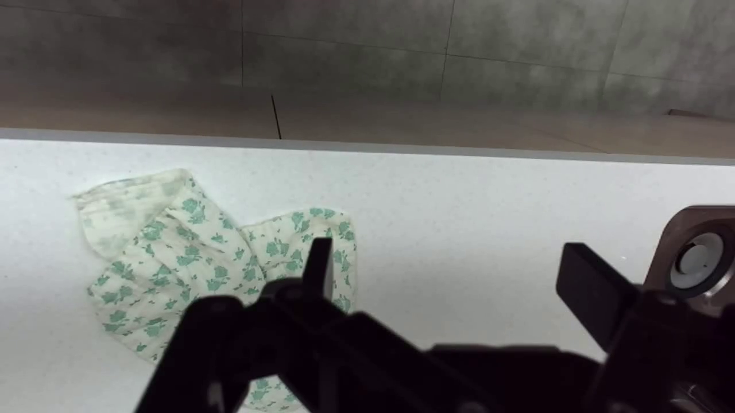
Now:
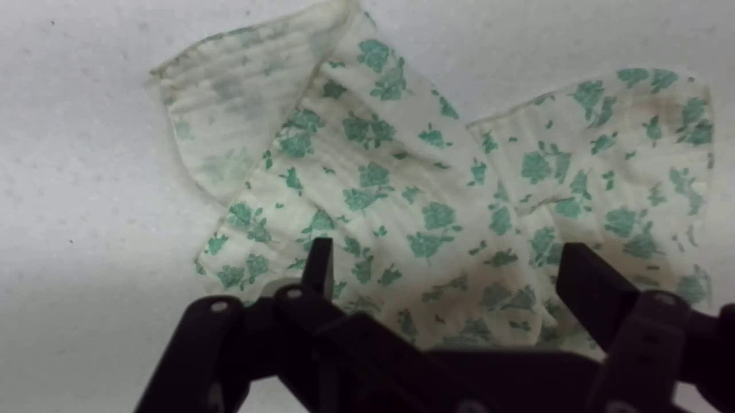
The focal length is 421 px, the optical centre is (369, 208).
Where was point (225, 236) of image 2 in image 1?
[108, 276]
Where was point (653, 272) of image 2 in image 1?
hidden
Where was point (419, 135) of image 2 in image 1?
[211, 238]
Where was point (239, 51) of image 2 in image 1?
[123, 188]
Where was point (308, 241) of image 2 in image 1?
[156, 279]
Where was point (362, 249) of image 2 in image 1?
[185, 284]
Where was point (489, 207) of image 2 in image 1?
[242, 270]
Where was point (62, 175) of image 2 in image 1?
[7, 241]
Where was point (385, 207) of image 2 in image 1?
[197, 265]
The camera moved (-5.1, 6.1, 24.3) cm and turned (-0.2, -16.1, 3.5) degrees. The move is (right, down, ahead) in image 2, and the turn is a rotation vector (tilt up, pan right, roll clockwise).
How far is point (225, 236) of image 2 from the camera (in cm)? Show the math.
Same point in image 1: (108, 276)
Lens distortion: small
Without the rotation = (108, 276) rotated by (0.2, 16.1, -3.5) degrees = (255, 277)
Shift in y = 277 − 236 = 41 px
Pixels from centre = 277 − 208 = 69 px
Depth = (focal length × move down − pixels from centre × move ahead) / shift = (421 × 6.1 − 69 × 24.3) / 41 = (2568.1 − 1676.7) / 41 = 891.4 / 41 = 21.7 cm
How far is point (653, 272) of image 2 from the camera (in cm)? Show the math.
Same point in image 1: hidden, so can't triangulate
Depth ≈ 20.1 cm
